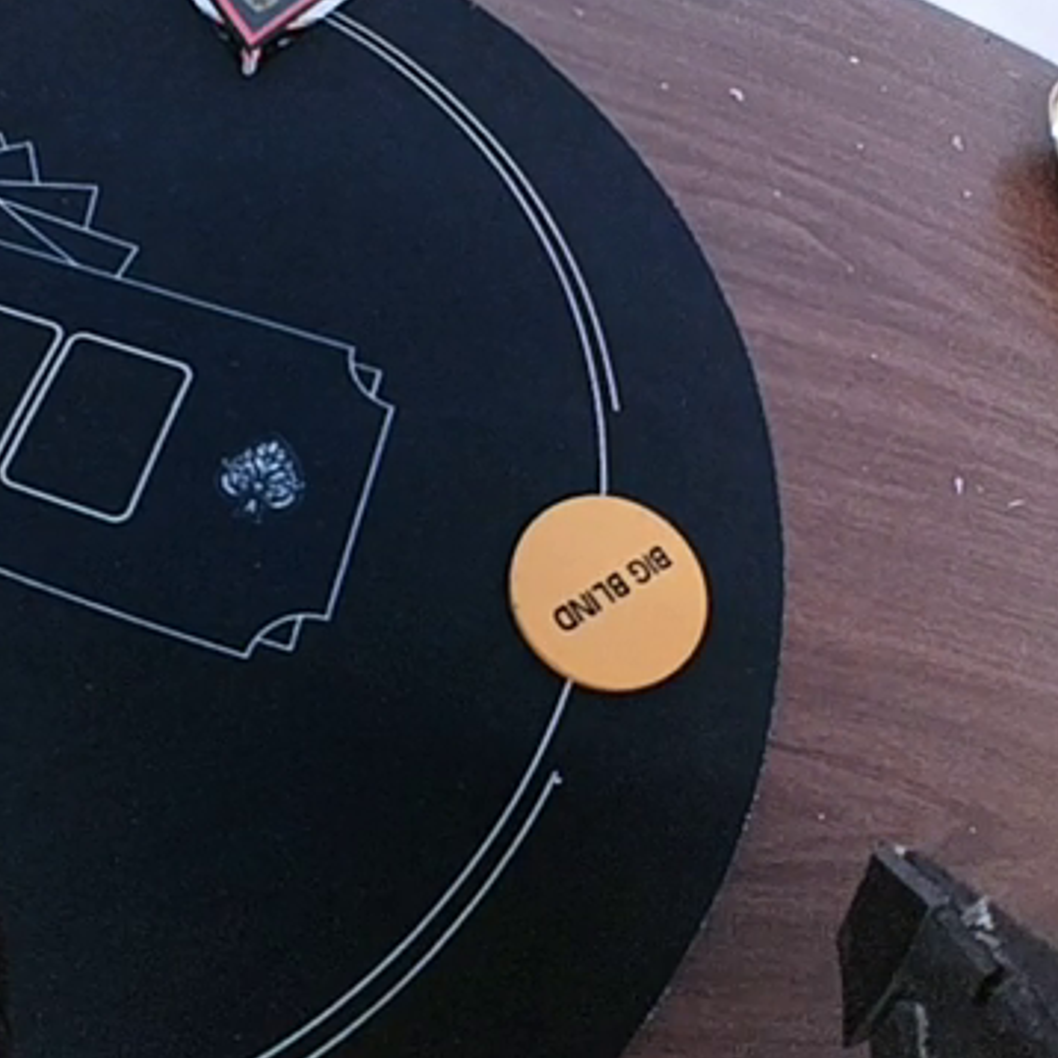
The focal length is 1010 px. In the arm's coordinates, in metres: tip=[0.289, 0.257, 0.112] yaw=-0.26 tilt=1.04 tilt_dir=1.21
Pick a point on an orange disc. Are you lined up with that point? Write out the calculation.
Orange disc: pixel (604, 580)
Going straight down, the gripper lands at: (349, 972)
Error right in the image ≈ 0.057 m
Error up in the image ≈ 0.088 m
Image right, in the arm's axes = (cos(yaw), sin(yaw)) = (cos(-0.26), sin(-0.26)) = (0.966, -0.257)
Image up, in the arm's axes = (-sin(yaw), cos(yaw)) = (0.257, 0.966)
Move = error right × image right + error up × image up = 0.057 × (0.966, -0.257) + 0.088 × (0.257, 0.966) = (0.078, 0.070) m
New position = tip + move = (0.289, 0.257) + (0.078, 0.070) = (0.367, 0.327) m
Distance to move = √(0.078² + 0.070²) = 0.105 m
Lined up (within 0.02 m)? 0.105 ≥ 0.02, so no
